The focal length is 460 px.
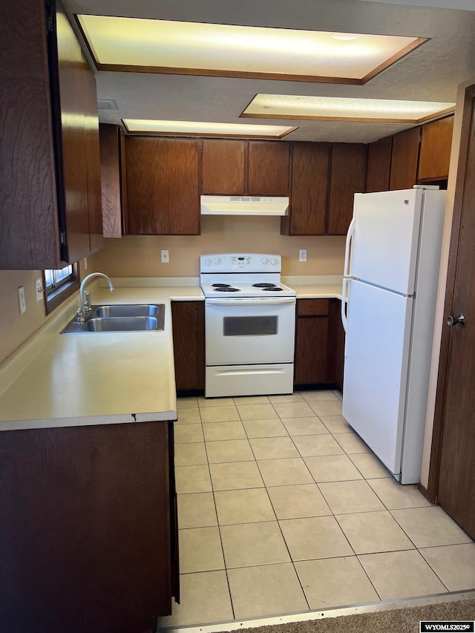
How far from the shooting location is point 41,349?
87.0 inches

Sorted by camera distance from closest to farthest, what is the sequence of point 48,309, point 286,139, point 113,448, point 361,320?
point 113,448 → point 48,309 → point 361,320 → point 286,139

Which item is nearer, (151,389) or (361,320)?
(151,389)

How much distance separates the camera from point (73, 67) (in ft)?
5.15

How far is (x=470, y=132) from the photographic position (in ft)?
7.13

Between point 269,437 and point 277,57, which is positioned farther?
point 269,437

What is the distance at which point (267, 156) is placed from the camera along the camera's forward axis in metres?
3.89

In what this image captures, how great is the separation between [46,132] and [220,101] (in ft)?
4.77

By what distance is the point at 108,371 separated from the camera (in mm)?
1931

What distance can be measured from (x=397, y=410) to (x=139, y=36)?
2.23 m

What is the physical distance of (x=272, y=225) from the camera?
14.2 ft

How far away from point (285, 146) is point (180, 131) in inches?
34.7

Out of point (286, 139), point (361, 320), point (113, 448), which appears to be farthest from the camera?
point (286, 139)

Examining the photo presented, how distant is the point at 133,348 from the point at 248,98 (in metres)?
1.46

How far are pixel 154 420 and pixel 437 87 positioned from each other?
2.10 m

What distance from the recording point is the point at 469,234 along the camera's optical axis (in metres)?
2.17

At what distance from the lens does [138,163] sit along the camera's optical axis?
3732 millimetres

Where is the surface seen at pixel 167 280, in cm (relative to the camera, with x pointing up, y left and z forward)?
(33, 64, 423)

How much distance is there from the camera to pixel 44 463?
1498 mm

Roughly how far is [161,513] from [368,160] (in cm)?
344

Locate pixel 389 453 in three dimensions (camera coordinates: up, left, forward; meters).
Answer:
(-0.80, -0.89, 2.71)

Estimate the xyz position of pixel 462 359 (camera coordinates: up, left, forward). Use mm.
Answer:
(-210, -1093, 2248)
